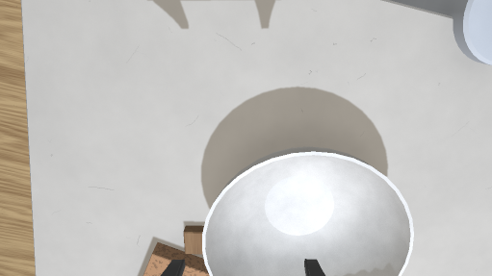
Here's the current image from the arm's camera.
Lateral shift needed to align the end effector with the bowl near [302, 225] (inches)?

right by 2.1 in

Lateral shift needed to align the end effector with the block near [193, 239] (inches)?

left by 2.8 in

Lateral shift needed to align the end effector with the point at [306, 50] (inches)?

right by 1.9 in

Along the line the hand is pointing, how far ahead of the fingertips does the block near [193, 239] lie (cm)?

~18.9 cm

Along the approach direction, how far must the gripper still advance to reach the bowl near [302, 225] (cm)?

~20.0 cm

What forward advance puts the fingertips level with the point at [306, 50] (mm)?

~201 mm

